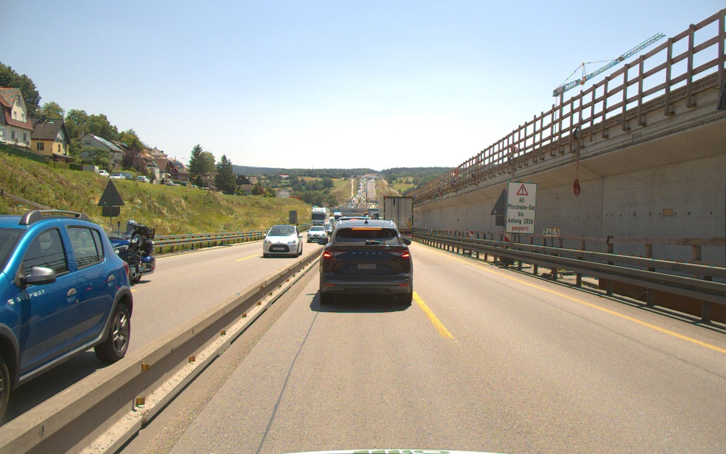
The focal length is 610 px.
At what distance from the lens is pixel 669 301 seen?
13.0 metres

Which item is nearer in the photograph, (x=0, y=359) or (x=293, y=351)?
(x=0, y=359)

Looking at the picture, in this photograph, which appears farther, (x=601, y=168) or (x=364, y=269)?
(x=601, y=168)

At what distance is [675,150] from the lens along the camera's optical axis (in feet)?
57.0

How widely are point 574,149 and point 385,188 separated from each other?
30.1m

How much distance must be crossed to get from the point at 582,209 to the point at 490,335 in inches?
748

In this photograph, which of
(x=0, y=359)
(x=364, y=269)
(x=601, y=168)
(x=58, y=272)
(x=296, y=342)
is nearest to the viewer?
(x=0, y=359)

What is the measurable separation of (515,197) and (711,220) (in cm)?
868

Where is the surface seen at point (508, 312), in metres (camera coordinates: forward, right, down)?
(10.85, 2.48, 1.51)

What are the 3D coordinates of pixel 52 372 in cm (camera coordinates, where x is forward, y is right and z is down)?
(518, -268, 120)

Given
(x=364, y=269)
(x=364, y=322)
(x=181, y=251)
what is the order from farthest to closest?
(x=181, y=251) > (x=364, y=269) > (x=364, y=322)

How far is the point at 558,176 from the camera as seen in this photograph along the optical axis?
27508mm

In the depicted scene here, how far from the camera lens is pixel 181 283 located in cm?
1582

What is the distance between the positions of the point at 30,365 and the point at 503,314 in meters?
7.83

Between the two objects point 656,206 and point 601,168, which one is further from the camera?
point 601,168

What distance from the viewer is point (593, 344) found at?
794 centimetres

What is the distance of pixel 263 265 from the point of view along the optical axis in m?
23.1

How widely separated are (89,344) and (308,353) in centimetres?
250

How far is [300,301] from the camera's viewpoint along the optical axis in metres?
12.2

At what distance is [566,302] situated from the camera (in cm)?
1252

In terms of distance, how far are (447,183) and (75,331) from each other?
54119 mm

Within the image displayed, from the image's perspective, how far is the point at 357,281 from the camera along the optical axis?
10887mm

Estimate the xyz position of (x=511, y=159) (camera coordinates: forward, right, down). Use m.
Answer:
(34.08, 7.92, -3.37)
